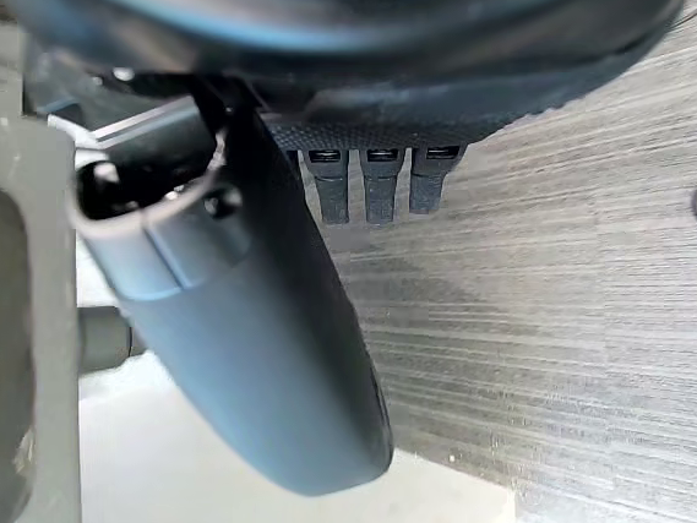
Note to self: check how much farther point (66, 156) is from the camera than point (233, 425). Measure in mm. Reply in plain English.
Measured from the camera, point (66, 156) sits behind point (233, 425) by 212 mm.

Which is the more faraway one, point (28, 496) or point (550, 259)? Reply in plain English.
Ranking point (28, 496) and point (550, 259) by depth, the farther comes out as point (550, 259).

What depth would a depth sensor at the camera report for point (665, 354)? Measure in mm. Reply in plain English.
From the viewpoint of this photo, point (665, 354) is 496 mm away.

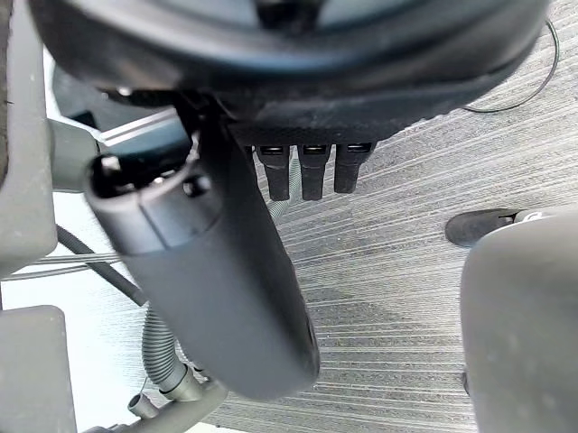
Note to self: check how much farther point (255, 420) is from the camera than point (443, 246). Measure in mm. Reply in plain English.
Measured from the camera, point (255, 420) sits behind point (443, 246) by 236 mm.

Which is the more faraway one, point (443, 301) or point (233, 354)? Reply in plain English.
Ranking point (443, 301) and point (233, 354) by depth, the farther comes out as point (443, 301).

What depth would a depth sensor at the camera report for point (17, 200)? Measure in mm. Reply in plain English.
From the viewpoint of this photo, point (17, 200) is 168 mm away.

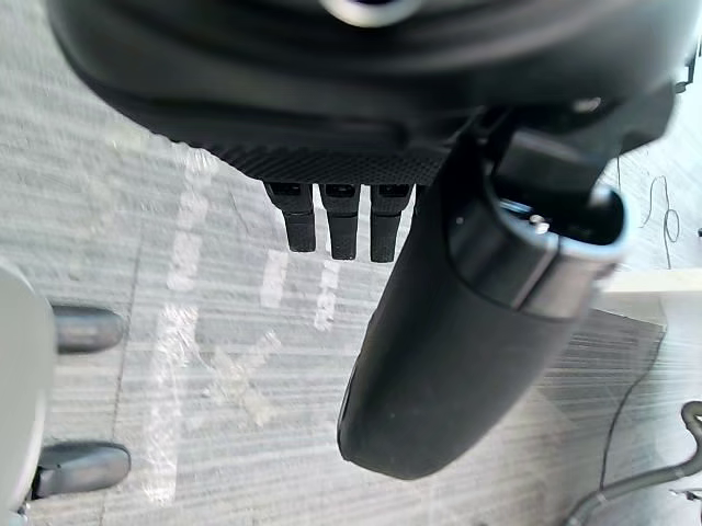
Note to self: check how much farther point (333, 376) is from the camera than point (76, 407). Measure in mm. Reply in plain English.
Measured from the camera, point (333, 376) sits behind point (76, 407) by 230 mm.

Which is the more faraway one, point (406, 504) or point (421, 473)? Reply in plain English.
Ranking point (406, 504) and point (421, 473) by depth, the farther comes out as point (406, 504).

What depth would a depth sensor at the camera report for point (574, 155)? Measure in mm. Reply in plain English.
From the viewpoint of this photo, point (574, 155) is 46 mm away.

